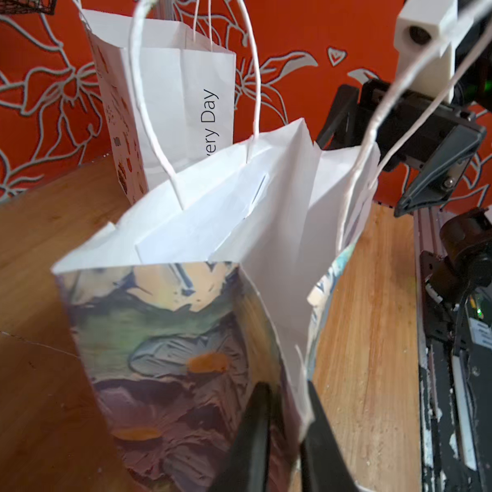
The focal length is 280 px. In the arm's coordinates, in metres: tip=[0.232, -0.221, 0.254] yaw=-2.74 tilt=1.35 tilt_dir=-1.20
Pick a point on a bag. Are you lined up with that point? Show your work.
Bag: at (185, 65)
Going straight down, the gripper lands at: (282, 393)
Error right in the image ≈ -0.124 m
Error up in the image ≈ 0.355 m
Image right, in the arm's axes = (cos(yaw), sin(yaw)) = (cos(-2.74), sin(-2.74)) = (-0.920, -0.391)
Image up, in the arm's axes = (-sin(yaw), cos(yaw)) = (0.391, -0.920)
Move = error right · image right + error up · image up = -0.124 · (-0.920, -0.391) + 0.355 · (0.391, -0.920) = (0.253, -0.278) m
Goal = tip + move = (0.232, -0.221) + (0.253, -0.278) = (0.485, -0.499) m
Distance to move = √(0.253² + (-0.278)²) = 0.376 m
Lined up (within 0.02 m)? 0.376 ≥ 0.02, so no
